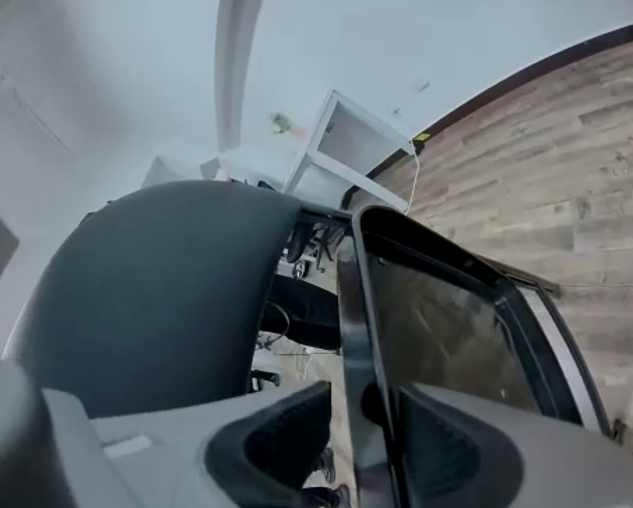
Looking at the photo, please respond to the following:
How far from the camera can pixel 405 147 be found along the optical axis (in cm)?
147.1

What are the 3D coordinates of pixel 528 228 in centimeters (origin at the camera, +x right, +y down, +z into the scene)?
(77.4, -12.2, 54.3)

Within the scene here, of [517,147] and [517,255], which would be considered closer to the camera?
[517,255]

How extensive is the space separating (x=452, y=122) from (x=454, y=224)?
803mm

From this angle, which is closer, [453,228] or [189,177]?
[453,228]

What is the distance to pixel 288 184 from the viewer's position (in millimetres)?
1480

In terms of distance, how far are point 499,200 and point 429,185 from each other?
0.545 m

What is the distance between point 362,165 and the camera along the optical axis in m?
1.945

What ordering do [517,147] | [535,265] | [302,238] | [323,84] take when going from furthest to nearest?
1. [302,238]
2. [323,84]
3. [517,147]
4. [535,265]

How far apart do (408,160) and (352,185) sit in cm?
86.7

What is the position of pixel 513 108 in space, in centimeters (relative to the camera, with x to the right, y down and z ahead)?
(95.6, -81.4, 69.8)

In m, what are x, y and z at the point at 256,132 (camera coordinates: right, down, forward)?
(-0.593, -1.138, 1.906)

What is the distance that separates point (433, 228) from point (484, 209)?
31.4cm

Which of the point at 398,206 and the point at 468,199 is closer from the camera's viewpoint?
the point at 468,199

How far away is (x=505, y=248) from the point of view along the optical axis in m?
0.623

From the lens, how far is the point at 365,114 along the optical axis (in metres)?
1.352

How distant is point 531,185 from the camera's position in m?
0.564

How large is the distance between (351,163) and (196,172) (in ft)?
5.524

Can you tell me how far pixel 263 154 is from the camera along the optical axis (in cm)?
222.6

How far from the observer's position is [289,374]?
8.957ft

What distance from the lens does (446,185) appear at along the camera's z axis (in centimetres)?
105.8

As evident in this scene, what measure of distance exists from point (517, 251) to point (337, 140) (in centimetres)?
158.7

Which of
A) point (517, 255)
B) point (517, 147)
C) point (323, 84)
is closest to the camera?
point (517, 255)
